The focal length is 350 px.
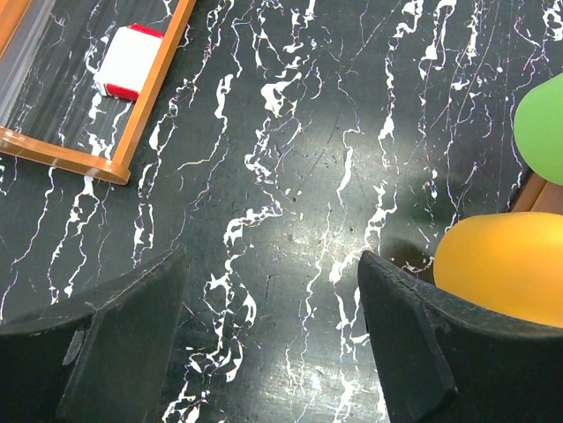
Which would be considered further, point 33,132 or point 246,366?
point 33,132

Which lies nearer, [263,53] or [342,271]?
[342,271]

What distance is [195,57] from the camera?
370mm

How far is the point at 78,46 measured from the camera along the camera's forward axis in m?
0.363

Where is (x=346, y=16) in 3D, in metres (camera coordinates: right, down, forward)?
(0.074, -0.222, 0.394)

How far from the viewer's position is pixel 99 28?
369 millimetres

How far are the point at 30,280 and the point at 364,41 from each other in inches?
16.60

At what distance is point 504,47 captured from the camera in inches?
15.71

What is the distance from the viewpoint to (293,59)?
377 mm

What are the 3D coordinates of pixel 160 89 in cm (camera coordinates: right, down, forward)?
(-12.7, -12.8, 36.0)

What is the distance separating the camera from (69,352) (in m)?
0.065

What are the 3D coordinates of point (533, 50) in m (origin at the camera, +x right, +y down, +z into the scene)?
(0.290, -0.185, 0.400)

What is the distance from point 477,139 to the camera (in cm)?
37.2

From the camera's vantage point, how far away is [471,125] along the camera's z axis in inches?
14.75

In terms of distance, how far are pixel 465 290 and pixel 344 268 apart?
12.7 cm

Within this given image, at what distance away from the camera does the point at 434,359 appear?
0.253 ft

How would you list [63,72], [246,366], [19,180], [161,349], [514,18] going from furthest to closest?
[514,18]
[63,72]
[19,180]
[246,366]
[161,349]

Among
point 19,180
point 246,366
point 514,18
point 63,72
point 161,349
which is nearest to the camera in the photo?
point 161,349

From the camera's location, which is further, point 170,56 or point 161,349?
point 170,56

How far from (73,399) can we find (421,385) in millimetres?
78

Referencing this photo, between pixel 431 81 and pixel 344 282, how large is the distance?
241 mm

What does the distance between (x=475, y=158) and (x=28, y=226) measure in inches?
17.90

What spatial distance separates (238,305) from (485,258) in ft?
0.676
